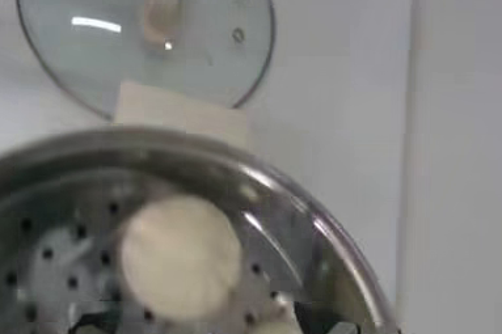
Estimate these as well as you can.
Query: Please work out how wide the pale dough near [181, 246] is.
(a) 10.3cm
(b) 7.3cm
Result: (b)
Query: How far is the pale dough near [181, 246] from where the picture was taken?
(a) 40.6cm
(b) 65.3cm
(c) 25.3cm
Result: (c)
